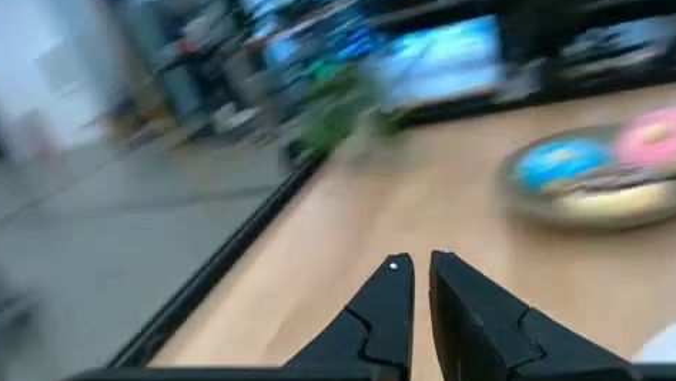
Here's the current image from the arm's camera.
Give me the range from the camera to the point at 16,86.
181 in
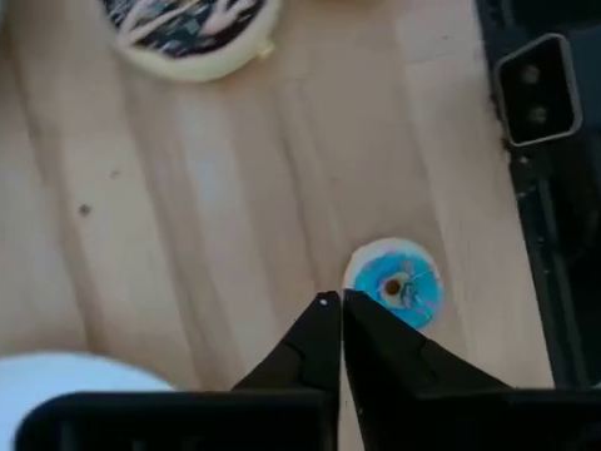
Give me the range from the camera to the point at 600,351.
9 in
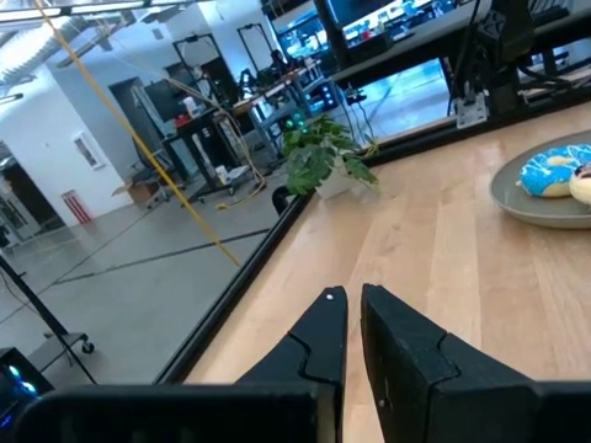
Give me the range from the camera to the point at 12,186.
202 in
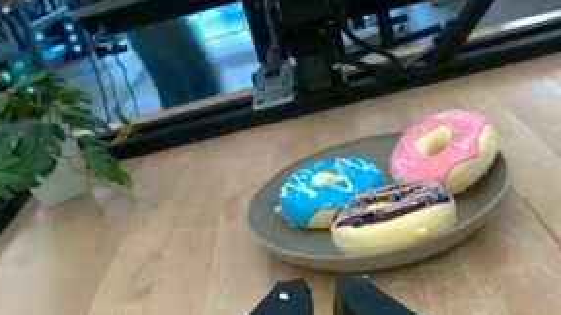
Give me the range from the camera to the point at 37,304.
20 in
